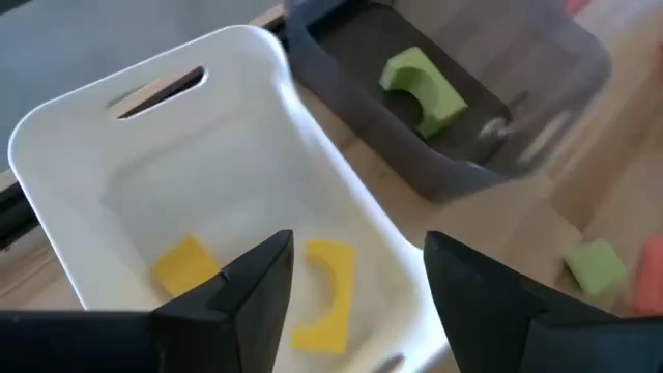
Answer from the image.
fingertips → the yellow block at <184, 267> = 0.137 metres
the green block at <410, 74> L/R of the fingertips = right
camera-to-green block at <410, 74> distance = 0.263 metres
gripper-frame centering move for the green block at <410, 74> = 0.049 metres to the right / 0.051 metres up
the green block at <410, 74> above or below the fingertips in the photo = above
